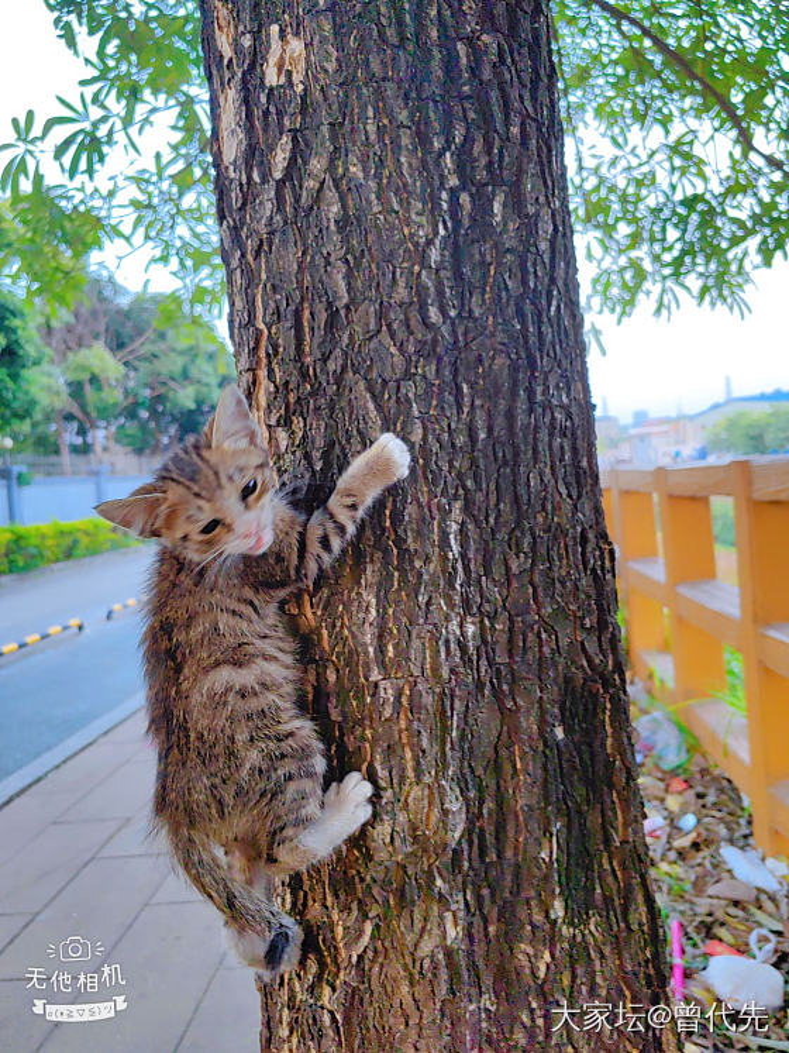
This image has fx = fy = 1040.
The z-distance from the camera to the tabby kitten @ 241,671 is 22.1 inches.
